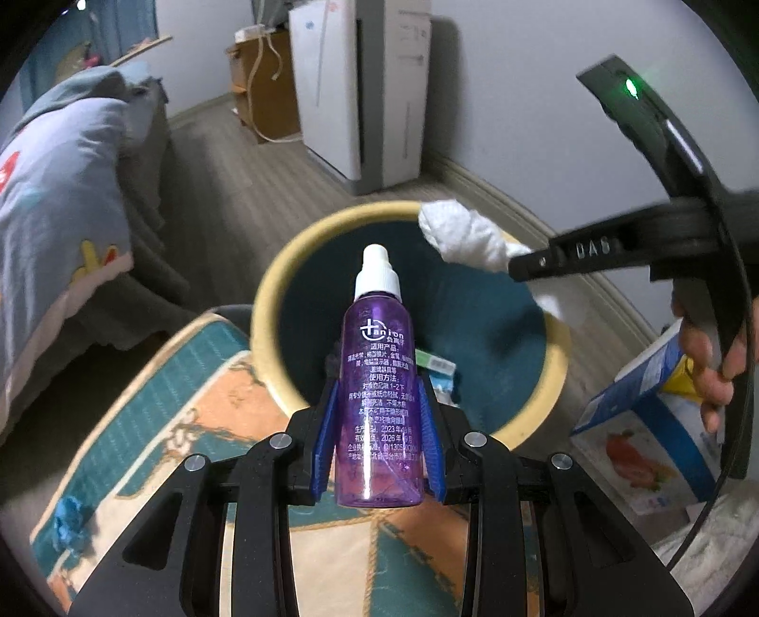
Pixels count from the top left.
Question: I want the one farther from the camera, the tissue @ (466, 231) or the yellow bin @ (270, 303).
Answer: the yellow bin

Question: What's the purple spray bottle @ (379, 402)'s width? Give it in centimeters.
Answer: 3.0 centimeters

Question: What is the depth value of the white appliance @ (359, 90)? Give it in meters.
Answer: 0.526 meters

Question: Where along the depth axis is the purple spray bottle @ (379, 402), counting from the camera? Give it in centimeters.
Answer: 9.6 centimeters

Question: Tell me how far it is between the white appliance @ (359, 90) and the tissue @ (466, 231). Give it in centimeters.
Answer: 58.0 centimeters

